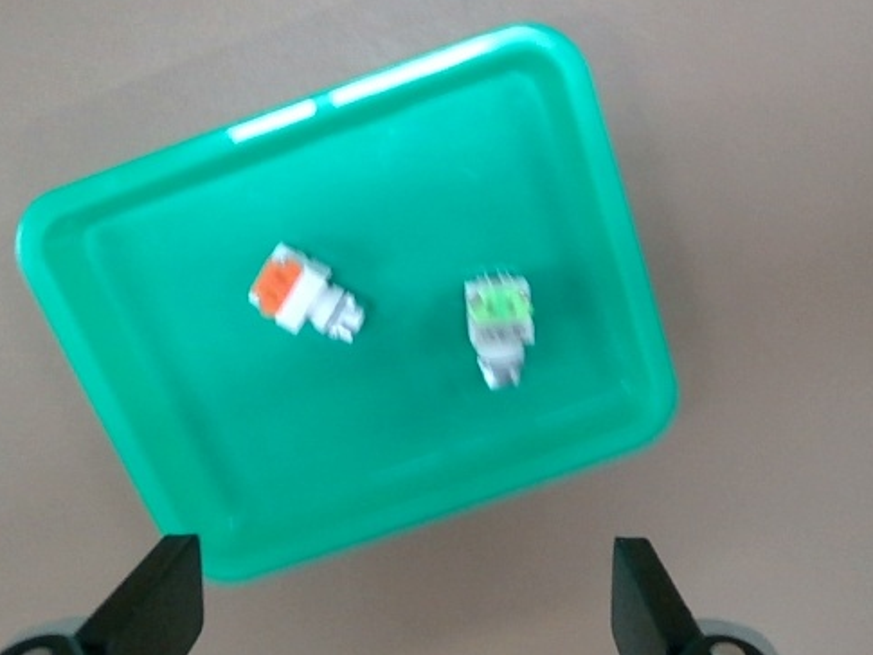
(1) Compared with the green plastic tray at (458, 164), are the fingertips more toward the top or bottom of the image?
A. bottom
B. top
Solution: A.
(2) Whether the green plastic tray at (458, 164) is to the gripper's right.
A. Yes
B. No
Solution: A.
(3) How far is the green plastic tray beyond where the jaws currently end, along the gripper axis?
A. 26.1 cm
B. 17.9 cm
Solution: A.
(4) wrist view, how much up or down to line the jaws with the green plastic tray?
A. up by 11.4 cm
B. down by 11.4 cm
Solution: A.
